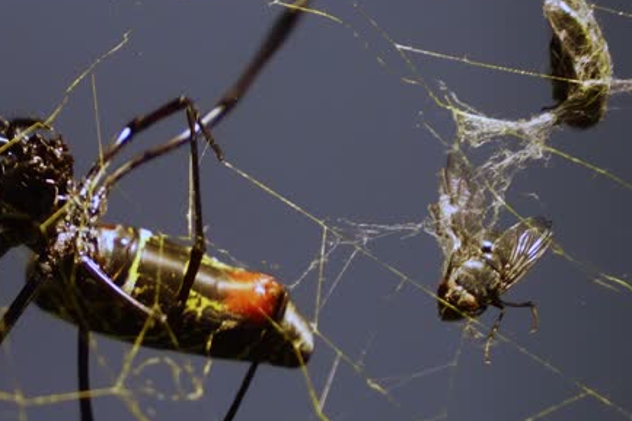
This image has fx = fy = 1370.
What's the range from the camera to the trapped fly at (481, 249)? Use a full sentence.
In camera coordinates, the trapped fly at (481, 249) has a depth of 11.5 centimeters.
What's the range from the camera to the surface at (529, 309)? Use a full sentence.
In camera coordinates, the surface at (529, 309) has a depth of 14.0 centimeters.
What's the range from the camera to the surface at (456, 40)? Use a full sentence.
In camera coordinates, the surface at (456, 40) has a depth of 14.1 centimeters.
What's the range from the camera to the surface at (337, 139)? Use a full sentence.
In camera coordinates, the surface at (337, 139) has a depth of 14.9 centimeters.
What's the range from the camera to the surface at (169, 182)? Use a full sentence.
In camera coordinates, the surface at (169, 182) has a depth of 14.1 centimeters.
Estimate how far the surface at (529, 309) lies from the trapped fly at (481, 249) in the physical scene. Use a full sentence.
distance from the trapped fly at (481, 249) to the surface at (529, 309) is roughly 2.7 centimeters
